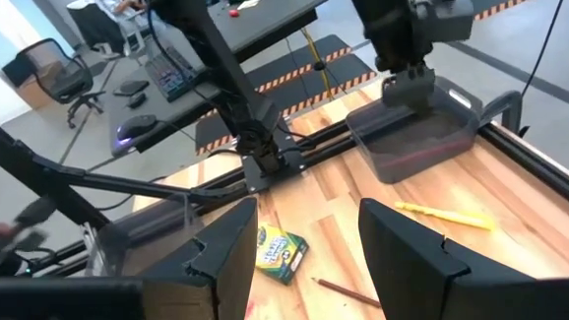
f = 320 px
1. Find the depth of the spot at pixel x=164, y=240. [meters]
0.650 meters
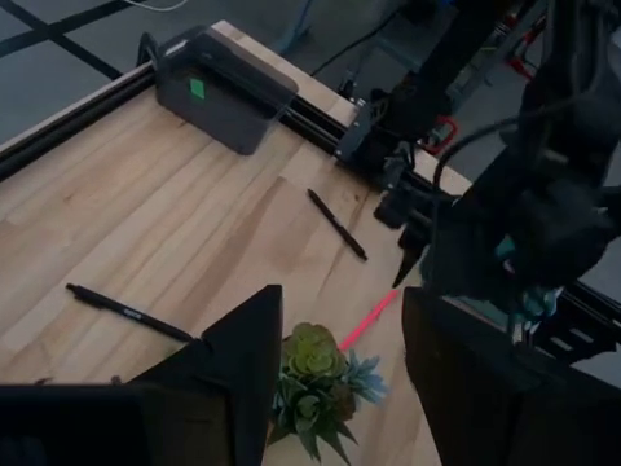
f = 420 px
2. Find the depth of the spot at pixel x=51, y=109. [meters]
1.625 meters
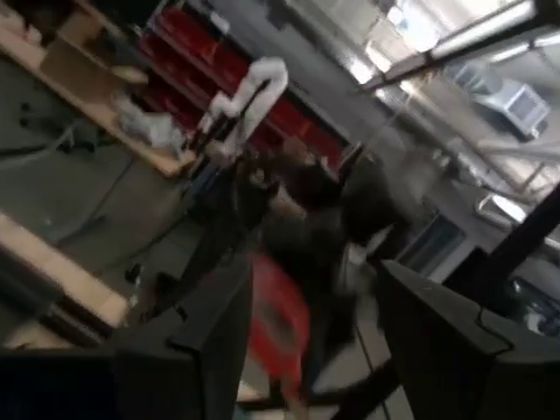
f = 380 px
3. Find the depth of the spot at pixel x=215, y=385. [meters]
0.069 meters
